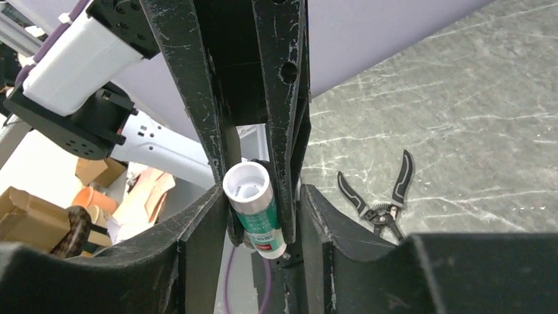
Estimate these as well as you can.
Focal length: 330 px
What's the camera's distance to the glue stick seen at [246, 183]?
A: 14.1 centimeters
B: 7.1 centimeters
A
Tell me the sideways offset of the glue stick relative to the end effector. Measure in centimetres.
Left by 0.8 centimeters
